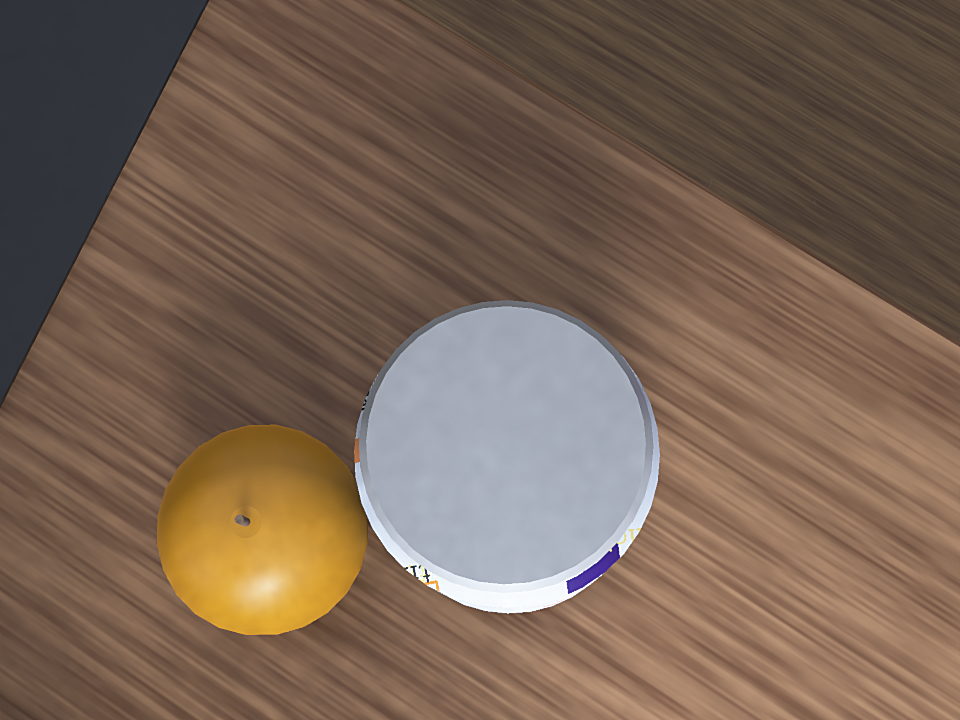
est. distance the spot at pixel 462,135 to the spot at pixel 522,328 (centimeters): 14.2
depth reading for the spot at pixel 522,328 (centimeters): 37.7
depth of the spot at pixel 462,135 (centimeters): 50.1
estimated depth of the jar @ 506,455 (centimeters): 37.1
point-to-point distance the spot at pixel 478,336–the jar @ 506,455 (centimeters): 3.0
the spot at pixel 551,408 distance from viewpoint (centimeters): 37.3
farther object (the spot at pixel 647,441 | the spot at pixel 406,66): spot at pixel 406,66
